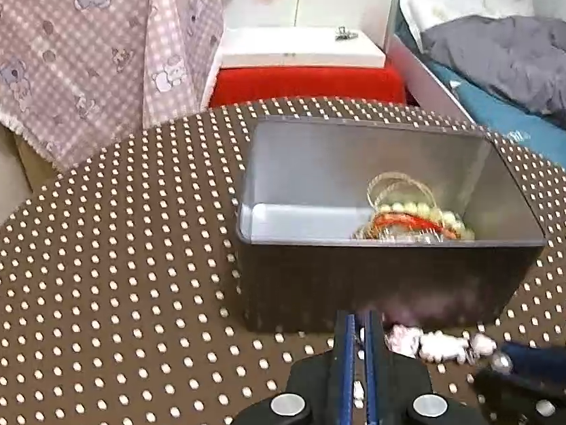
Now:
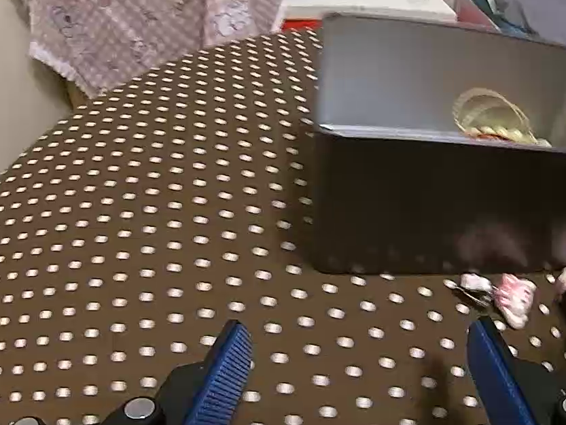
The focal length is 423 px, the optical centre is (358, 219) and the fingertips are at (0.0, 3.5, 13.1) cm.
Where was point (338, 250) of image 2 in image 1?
[263, 316]
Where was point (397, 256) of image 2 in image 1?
[310, 320]
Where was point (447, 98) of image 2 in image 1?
[361, 183]
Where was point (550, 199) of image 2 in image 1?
[442, 279]
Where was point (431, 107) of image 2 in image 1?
[347, 190]
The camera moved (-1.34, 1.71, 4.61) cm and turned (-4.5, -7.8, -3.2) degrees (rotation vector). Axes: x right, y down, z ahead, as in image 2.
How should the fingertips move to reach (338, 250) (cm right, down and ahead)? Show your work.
In image 1: (263, 316)
Lens distortion: too large to triangulate
Depth by eye ~ 15.2 cm
Right of the camera = (x - centre x) * depth / focal length = (338 - 358) * 15.2 / 423 = -0.7 cm
Down from the camera = (y - centre y) * depth / focal length = (250 - 219) * 15.2 / 423 = 1.1 cm
From the fingertips = (right, down, depth) - fingertips = (-0.7, 1.1, 15.2) - (0.0, 3.5, 13.1) = (-0.7, -2.4, 2.1) cm
Between the fingers? no
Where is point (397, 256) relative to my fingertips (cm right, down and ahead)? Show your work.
In image 1: (310, 320)
Lens distortion: too large to triangulate
Depth by eye ~ 15.3 cm
Right of the camera = (x - centre x) * depth / focal length = (397 - 358) * 15.3 / 423 = 1.4 cm
Down from the camera = (y - centre y) * depth / focal length = (256 - 219) * 15.3 / 423 = 1.3 cm
From the fingertips = (right, down, depth) - fingertips = (1.4, 1.3, 15.3) - (0.0, 3.5, 13.1) = (1.4, -2.2, 2.2) cm
Between the fingers? no
